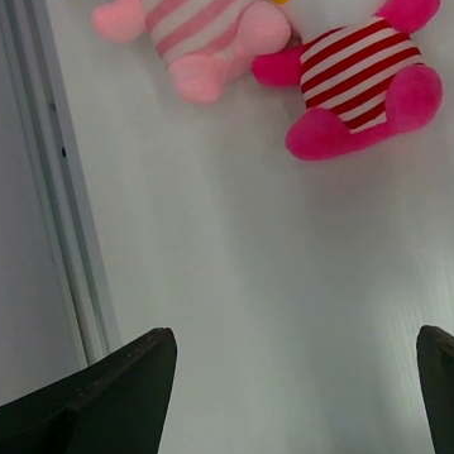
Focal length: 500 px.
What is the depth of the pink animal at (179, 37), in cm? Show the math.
Physical size ≈ 13.1 cm
Edge pixels: (104, 37), (288, 37)
Size in pixels = 288 - 104 = 184 px
Depth = focal length · physical size / size in pixels = 500 · 13.1 / 184 = 35.6 cm
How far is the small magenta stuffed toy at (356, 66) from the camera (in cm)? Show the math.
Physical size ≈ 12.3 cm
Edge pixels: (252, 66), (428, 66)
Size in pixels = 428 - 252 = 176 px
Depth = focal length · physical size / size in pixels = 500 · 12.3 / 176 = 34.9 cm
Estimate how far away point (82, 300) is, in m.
0.464
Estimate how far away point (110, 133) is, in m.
0.431
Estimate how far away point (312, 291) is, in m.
0.408
